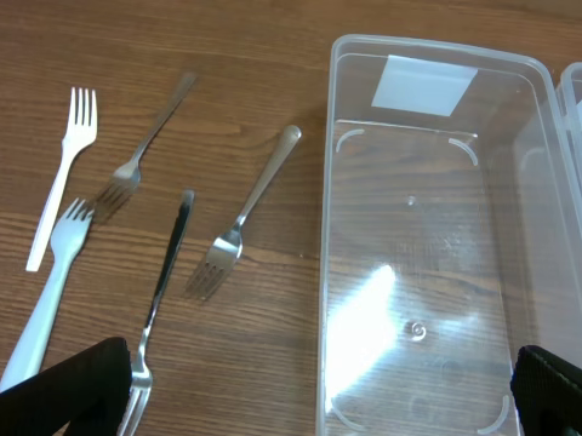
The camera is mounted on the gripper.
Q: Point (x=549, y=233) is how far from the camera (cm)?
A: 29.5 centimeters.
Q: I need the actual distance from point (x=397, y=333) to point (x=118, y=198), not the on-screen one. Give it in cm.
A: 26.7 centimeters.
Q: I want the depth gap: how far behind point (x=98, y=393) is point (x=118, y=198) (cm)?
A: 27.2 centimeters.
Q: At what distance from the camera does point (x=11, y=332) appear (cm)?
A: 31.1 centimeters.
Q: Depth reading at point (x=397, y=333) (cm)?
A: 32.0 centimeters.
Q: Tell me the distance from the camera to point (x=237, y=227). Give it in cm.
A: 35.0 centimeters.
